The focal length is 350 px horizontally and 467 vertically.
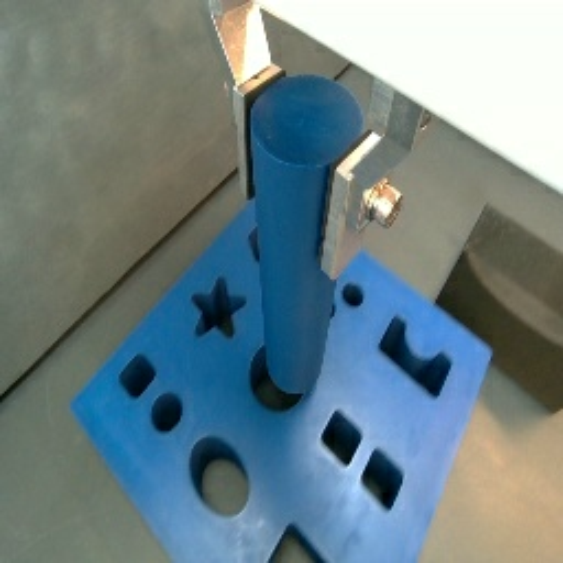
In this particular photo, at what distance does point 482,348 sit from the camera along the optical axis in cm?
27.0

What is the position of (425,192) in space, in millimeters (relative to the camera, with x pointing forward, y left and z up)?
(416, -183, 83)

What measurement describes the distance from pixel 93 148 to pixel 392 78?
32.9cm

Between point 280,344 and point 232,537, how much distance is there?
0.335ft

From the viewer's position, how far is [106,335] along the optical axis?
0.329 metres

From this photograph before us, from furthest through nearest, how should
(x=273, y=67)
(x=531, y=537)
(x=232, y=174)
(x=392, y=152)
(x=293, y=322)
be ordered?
(x=232, y=174) → (x=531, y=537) → (x=293, y=322) → (x=273, y=67) → (x=392, y=152)

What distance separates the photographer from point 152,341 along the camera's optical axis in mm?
271

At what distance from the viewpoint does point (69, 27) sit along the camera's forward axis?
0.317 metres

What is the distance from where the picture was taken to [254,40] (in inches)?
5.13

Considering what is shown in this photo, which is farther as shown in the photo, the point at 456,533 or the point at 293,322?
the point at 456,533

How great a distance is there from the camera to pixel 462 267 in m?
0.290

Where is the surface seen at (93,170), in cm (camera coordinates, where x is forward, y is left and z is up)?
(33.2, 17.6, 8.3)

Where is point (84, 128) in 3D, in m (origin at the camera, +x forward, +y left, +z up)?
(0.326, 0.182, 0.111)

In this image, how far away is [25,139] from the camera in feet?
0.984

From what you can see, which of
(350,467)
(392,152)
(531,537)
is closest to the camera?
(392,152)

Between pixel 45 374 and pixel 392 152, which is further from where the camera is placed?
pixel 45 374

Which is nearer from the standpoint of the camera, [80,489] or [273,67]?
[273,67]

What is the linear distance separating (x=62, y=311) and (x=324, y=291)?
0.904 feet

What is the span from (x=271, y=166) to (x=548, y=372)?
29.3 cm

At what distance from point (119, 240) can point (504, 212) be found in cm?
43.4

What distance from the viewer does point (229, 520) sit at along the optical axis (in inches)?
8.54

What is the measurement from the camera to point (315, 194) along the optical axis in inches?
4.68
